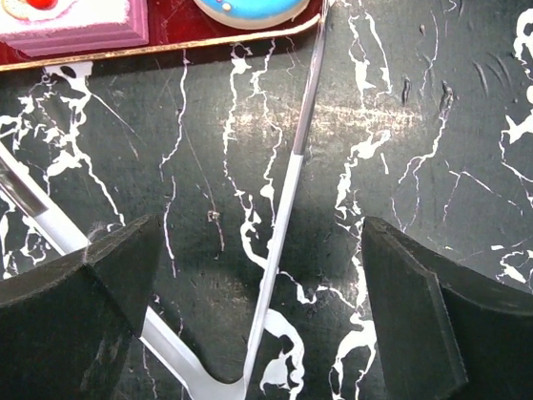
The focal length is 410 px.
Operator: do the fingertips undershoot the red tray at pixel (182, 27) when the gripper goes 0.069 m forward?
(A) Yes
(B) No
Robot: (A)
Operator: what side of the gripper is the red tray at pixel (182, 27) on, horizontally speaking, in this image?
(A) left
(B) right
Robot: (A)
